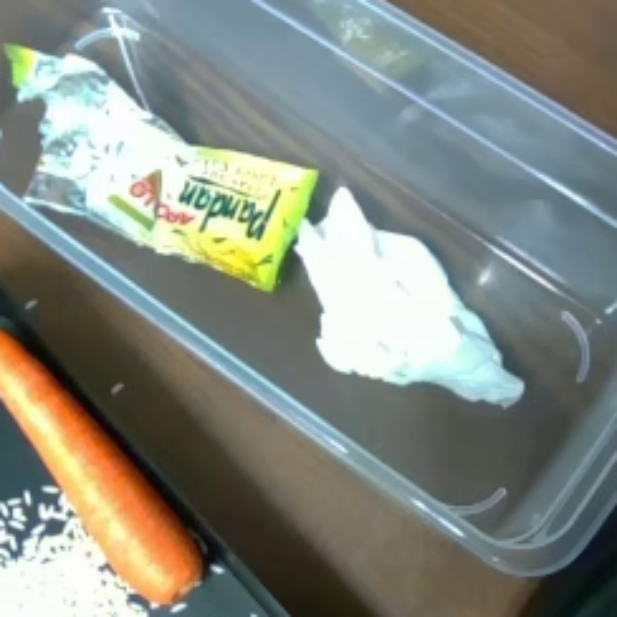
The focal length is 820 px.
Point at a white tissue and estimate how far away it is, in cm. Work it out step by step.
Pixel: (405, 335)
Edges: (331, 365), (446, 281)
Size in the image = sqrt((446 - 331)**2 + (365 - 281)**2) = 142 px
Real size ~ 5.7 cm
Depth = focal length * real size / size in the image = 820 * 5.7 / 142 = 32.9 cm
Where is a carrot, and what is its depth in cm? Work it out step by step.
Pixel: (135, 527)
Edges: (56, 482), (110, 440)
Size in the image = sqrt((110 - 56)**2 + (482 - 440)**2) = 68 px
Real size ~ 2.7 cm
Depth = focal length * real size / size in the image = 820 * 2.7 / 68 = 32.6 cm
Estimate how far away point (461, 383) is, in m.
0.320
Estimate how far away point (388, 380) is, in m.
0.321
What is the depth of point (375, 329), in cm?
32.0
